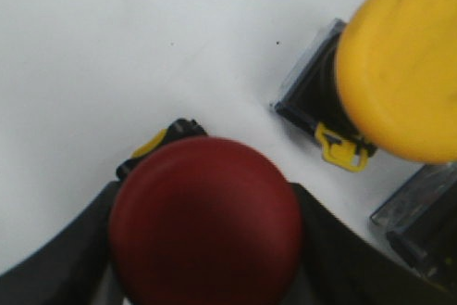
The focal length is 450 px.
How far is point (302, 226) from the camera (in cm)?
9.8
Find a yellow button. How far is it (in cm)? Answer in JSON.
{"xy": [419, 64], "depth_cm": 9.0}
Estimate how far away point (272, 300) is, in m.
0.09
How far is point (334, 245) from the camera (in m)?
0.09
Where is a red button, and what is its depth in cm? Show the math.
Position in the image: (206, 235)
Edge pixels: (116, 195), (292, 277)
Apparent size = sqrt((292 - 116)**2 + (277 - 195)**2) = 194 px
Real size ~ 4.0 cm
Depth = focal length * real size / apparent size = 450 * 4.0 / 194 = 9.3 cm
